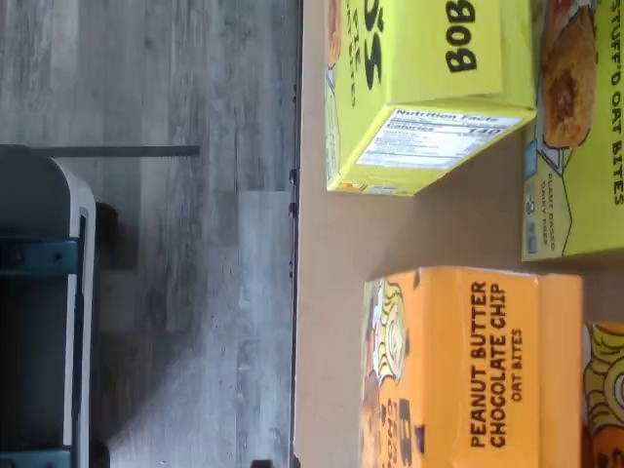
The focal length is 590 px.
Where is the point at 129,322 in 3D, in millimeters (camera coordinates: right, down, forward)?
(-334, 136, 1033)

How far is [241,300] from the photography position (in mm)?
1039

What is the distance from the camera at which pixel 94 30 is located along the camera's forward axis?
1082 millimetres

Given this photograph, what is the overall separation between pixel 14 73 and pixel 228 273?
534mm

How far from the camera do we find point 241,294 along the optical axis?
1.04m

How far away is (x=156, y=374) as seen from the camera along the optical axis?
1024mm

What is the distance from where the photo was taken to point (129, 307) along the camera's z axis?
1035 mm

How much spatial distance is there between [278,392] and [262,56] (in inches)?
23.90

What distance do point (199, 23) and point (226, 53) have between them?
75mm

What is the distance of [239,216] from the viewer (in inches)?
41.45

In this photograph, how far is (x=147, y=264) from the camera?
41.05 inches

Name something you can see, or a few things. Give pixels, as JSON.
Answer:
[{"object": "orange box", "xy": [468, 370]}, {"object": "lime-green box", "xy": [429, 93]}]

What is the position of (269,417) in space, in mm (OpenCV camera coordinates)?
(-88, 299, 1020)

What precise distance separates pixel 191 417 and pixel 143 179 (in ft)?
1.40

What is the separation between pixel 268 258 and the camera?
1047mm
